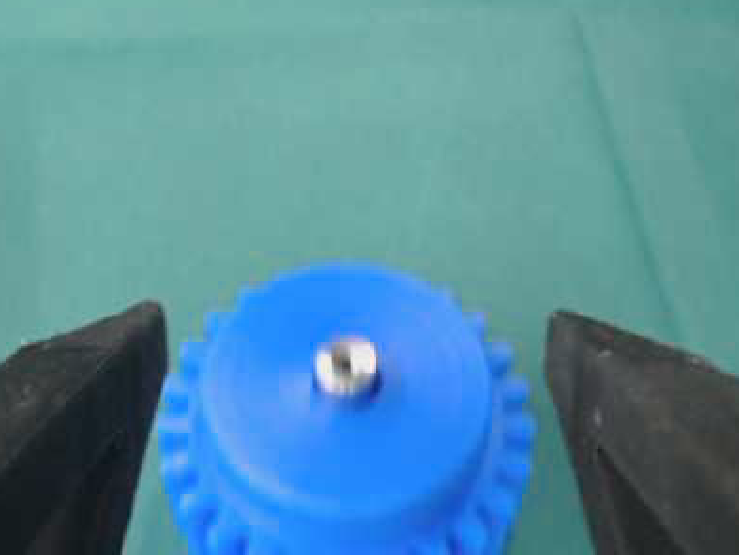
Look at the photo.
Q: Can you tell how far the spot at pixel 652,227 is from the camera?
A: 329 millimetres from the camera.
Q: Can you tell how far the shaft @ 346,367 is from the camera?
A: 245 millimetres from the camera.
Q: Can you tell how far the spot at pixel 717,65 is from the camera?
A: 366 millimetres from the camera.
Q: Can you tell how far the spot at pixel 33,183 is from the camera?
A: 332 millimetres from the camera.
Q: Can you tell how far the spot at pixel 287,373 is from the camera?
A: 249 millimetres from the camera.
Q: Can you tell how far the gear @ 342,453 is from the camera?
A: 238 millimetres from the camera.
